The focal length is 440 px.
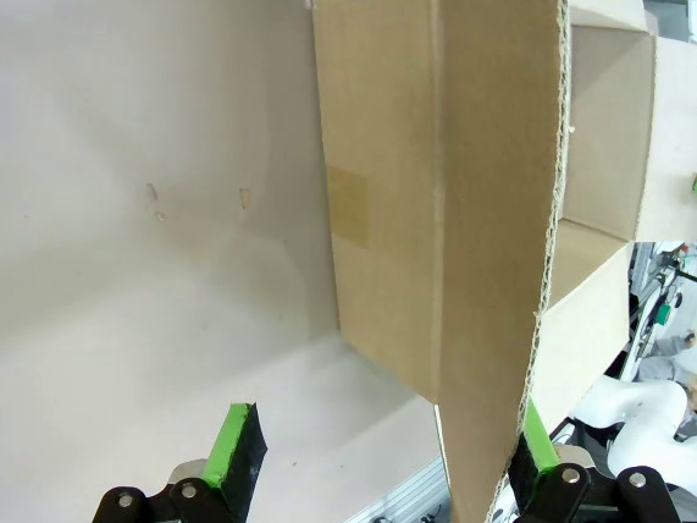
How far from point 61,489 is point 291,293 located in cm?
22.1

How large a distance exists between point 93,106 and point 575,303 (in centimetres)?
40.9

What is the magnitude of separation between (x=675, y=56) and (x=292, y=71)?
15.86 inches

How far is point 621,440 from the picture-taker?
695 millimetres

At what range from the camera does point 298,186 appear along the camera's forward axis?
0.920 ft

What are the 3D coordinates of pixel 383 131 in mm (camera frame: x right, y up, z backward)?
(18, 66, -219)

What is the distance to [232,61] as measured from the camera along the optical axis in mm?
226

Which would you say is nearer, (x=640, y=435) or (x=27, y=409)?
(x=27, y=409)

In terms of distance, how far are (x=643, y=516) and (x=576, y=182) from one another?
0.489m

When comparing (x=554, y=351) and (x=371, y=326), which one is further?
(x=554, y=351)

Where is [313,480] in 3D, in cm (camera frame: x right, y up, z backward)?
(-3.4, -21.2, -39.4)

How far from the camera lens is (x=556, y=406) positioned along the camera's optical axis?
1.252 feet

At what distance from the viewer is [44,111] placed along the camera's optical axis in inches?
6.84

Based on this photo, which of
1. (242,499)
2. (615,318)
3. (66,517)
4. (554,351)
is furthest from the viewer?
(615,318)

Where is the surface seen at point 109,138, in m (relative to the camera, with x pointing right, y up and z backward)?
(-0.123, 0.064, -0.200)

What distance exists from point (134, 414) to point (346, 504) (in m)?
0.289

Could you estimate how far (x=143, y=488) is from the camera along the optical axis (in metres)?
0.277

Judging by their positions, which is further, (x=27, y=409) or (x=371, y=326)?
(x=371, y=326)

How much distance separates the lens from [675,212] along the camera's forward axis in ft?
1.393

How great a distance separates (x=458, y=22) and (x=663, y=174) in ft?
1.344

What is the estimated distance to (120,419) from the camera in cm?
25.1

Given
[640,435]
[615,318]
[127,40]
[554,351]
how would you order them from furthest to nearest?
[640,435], [615,318], [554,351], [127,40]

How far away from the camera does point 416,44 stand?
0.178 m
